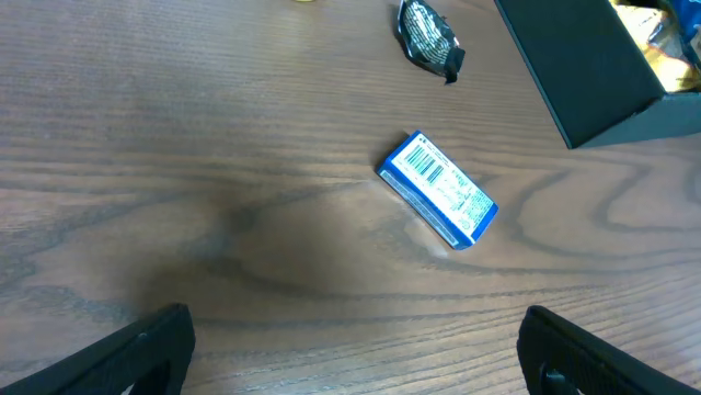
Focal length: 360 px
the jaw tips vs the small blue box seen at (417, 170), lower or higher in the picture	lower
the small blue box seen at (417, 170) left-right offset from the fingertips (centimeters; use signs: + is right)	+4.1
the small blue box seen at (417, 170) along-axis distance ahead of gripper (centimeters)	14.0
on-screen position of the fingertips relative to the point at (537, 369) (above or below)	above
